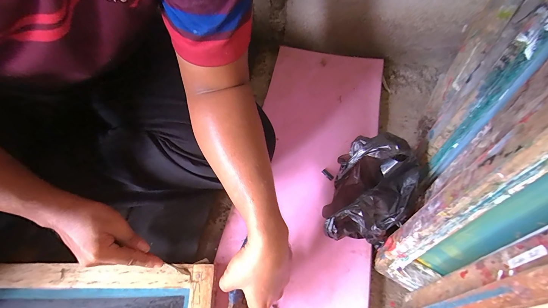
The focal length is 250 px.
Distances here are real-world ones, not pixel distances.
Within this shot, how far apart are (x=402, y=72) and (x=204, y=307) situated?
2.189 feet

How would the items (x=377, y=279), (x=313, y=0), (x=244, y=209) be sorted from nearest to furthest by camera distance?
(x=244, y=209), (x=377, y=279), (x=313, y=0)

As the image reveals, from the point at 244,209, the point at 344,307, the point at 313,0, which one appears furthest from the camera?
the point at 313,0

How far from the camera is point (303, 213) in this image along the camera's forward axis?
47.6 cm

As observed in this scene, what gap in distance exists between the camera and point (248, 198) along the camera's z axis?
322 mm

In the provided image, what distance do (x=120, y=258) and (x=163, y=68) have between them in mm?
299

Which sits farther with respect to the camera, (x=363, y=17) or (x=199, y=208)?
(x=363, y=17)

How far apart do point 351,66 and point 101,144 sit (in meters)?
0.566

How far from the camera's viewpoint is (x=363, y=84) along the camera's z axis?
22.99 inches

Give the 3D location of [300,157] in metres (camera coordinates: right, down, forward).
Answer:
(0.057, 0.008, 0.527)

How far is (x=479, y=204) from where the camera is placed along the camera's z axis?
269 millimetres

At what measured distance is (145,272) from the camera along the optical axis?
39.7cm

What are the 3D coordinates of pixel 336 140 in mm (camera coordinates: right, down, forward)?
(136, -30, 535)

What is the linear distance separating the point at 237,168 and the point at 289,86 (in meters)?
0.350

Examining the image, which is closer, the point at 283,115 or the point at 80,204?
the point at 80,204

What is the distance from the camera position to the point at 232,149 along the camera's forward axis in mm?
332

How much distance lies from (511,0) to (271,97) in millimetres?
445

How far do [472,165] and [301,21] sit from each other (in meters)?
0.488

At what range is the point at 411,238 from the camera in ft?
1.139

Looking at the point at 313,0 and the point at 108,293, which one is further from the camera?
the point at 313,0

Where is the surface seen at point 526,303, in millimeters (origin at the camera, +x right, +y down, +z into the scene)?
(222, 131, 216)

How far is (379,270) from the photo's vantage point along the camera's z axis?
421 mm

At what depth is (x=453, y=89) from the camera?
46.8 cm
